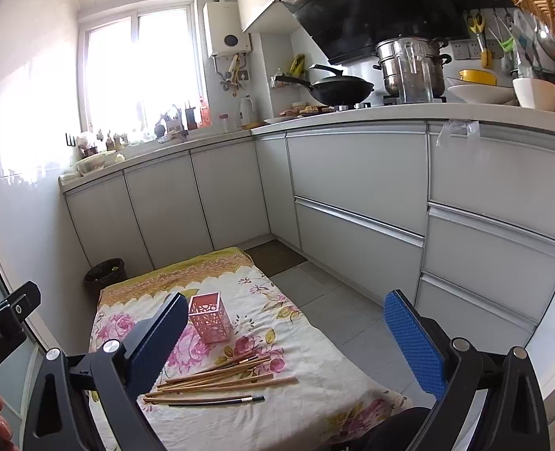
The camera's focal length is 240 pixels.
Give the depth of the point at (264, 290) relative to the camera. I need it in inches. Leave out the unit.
27.6
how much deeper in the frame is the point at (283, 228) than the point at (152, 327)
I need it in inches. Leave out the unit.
55.5
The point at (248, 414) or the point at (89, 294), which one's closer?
point at (248, 414)
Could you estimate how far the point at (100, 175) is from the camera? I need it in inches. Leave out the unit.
41.7
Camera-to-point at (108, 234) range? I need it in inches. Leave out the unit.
45.9
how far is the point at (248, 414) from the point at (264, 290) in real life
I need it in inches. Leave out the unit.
15.4
